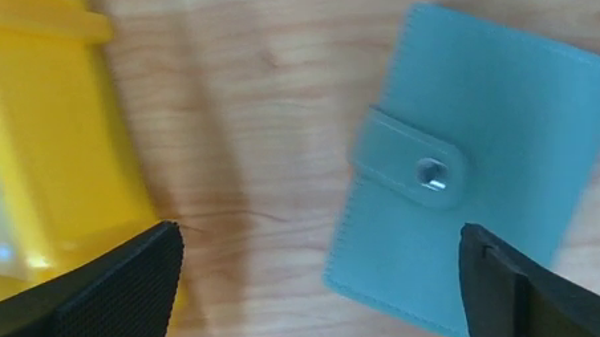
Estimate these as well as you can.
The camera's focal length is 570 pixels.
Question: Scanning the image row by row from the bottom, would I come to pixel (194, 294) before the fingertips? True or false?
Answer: True.

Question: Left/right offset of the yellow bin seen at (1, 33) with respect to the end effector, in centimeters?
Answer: Something like 10.6 cm left.

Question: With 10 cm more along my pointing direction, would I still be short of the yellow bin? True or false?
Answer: False.

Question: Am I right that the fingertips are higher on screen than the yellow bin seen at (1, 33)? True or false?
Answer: False.

